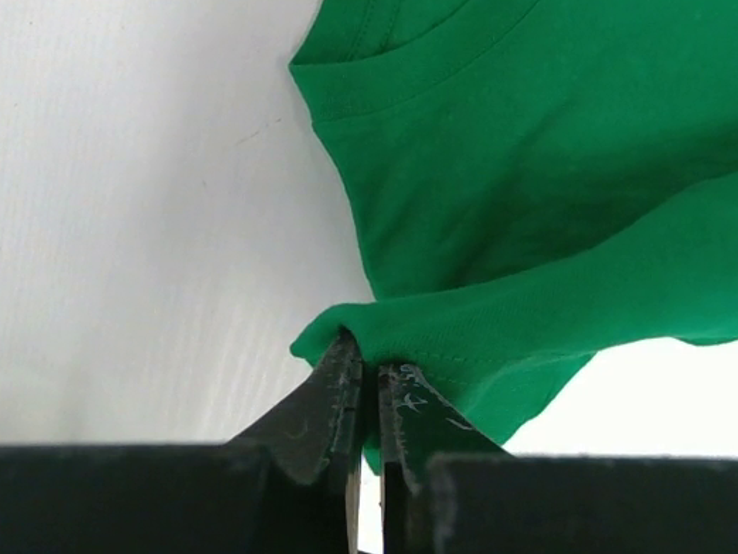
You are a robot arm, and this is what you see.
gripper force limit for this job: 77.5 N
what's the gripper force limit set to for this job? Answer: the gripper force limit is 77.5 N.
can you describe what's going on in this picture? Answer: a dark two-fingered gripper is pinching the edge of a green piece of fabric that looks like a shirt. part of the fabric is lifted and folded over, and the rest lies on a plain whitish surface.
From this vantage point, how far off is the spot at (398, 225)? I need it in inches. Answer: 9.0
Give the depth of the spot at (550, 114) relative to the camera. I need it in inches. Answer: 8.6
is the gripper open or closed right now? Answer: closed, pinching the fabric
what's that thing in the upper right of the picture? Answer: it's a piece of green fabric that looks like part of a shirt.
